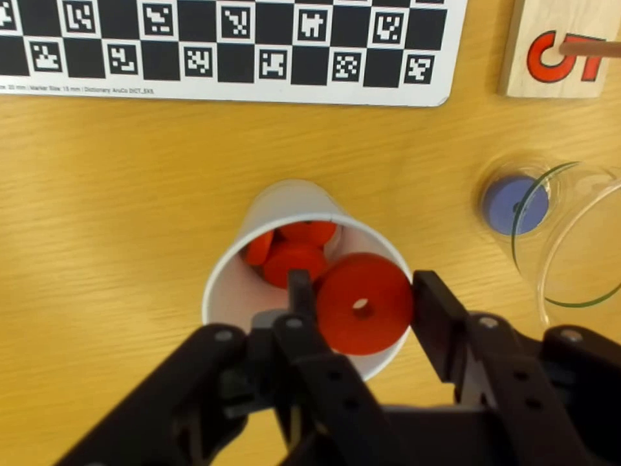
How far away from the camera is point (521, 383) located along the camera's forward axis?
97 mm

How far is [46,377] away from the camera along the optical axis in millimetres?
323

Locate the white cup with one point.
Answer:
(291,197)

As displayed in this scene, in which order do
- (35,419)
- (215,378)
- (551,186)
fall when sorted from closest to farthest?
(215,378) < (551,186) < (35,419)

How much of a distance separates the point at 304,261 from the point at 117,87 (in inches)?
5.53

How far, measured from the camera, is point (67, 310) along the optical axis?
0.305 metres

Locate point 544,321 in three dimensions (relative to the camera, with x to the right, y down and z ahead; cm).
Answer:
(9.8, 3.7, 20.7)

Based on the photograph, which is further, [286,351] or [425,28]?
[425,28]

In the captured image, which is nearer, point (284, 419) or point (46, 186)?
point (284, 419)

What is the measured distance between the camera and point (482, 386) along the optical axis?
0.342ft

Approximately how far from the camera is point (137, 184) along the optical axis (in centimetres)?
27.9

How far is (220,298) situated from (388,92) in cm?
14.9

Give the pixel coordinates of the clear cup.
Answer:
(542, 290)

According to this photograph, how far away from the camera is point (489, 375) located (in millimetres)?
100

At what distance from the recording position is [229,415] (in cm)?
11.6

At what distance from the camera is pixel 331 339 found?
16.6cm

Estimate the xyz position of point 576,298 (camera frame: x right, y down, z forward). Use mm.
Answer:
(165, 41, 308)

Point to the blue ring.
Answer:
(504, 201)

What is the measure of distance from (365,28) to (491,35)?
72 millimetres

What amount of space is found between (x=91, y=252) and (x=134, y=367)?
0.091 metres
